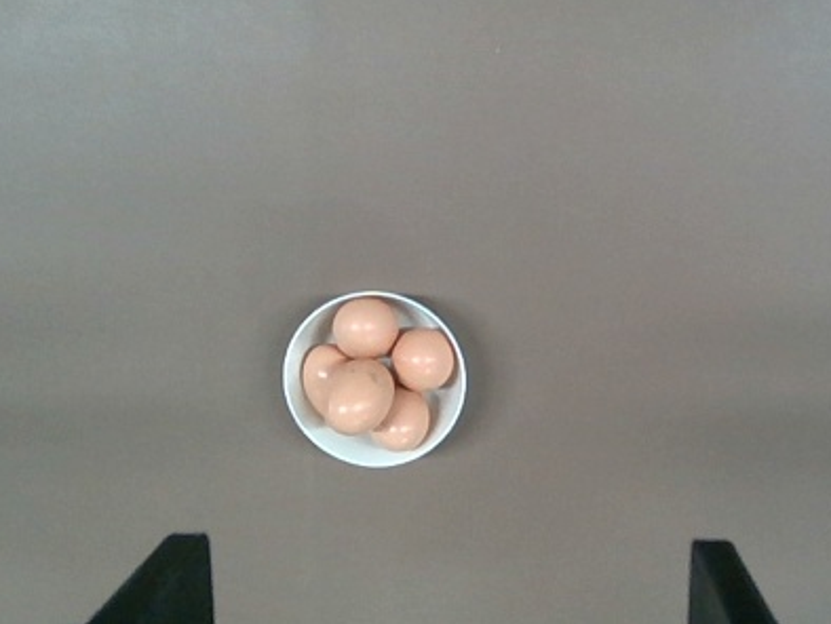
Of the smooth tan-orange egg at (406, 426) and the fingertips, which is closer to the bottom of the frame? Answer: The fingertips
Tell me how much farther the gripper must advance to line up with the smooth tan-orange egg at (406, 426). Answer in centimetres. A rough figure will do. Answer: About 36 cm
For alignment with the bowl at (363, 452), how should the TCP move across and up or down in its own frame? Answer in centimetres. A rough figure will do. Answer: Left by 9 cm, down by 11 cm
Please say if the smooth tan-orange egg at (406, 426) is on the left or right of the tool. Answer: Left
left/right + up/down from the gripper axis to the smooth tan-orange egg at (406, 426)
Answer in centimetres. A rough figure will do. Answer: Left by 5 cm, down by 9 cm
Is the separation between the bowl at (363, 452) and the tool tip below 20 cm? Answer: No
